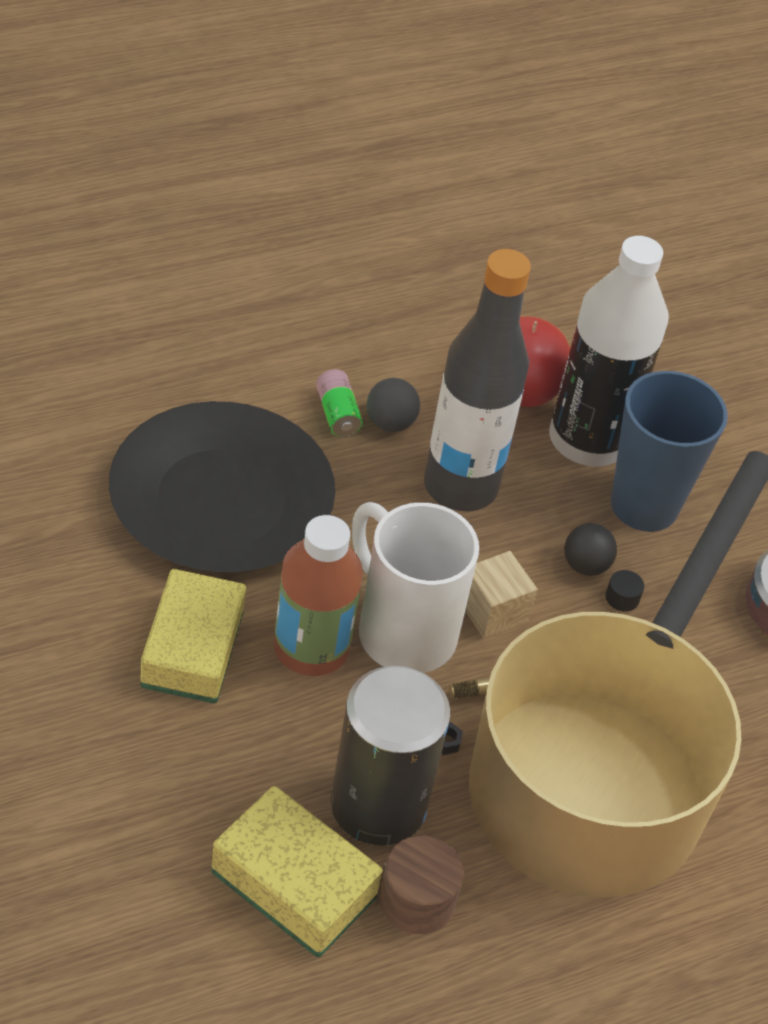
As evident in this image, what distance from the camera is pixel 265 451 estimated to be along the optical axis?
4.970 ft

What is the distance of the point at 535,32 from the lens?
1.924 m

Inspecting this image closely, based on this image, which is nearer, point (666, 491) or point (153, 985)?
point (153, 985)

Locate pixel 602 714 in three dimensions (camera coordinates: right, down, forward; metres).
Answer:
(0.156, 0.145, 1.393)

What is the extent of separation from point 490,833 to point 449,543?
0.688 ft

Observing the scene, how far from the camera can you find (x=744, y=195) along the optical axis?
1.796 m

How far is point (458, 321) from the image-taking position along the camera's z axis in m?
1.645

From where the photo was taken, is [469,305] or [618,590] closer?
[618,590]

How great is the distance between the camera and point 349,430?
1.540m

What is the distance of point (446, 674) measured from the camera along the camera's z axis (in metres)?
1.405

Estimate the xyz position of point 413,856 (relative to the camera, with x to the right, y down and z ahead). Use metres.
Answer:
(0.019, 0.222, 1.258)

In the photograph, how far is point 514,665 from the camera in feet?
4.376

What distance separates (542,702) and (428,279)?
44.4 cm

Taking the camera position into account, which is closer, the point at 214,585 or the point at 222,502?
the point at 214,585

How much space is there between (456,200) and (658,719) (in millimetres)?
572

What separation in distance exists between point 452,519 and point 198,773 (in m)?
0.249

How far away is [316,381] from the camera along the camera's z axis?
156.0cm
